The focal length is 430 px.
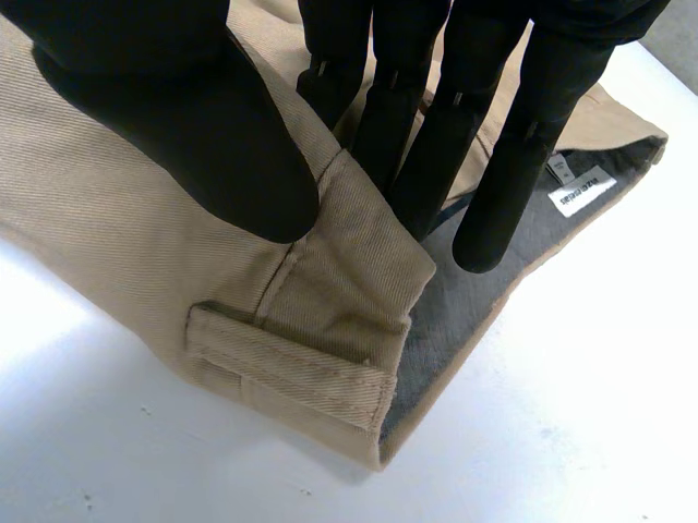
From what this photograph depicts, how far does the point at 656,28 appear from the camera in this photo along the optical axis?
1.875 feet

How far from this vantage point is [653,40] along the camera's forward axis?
57.6 centimetres
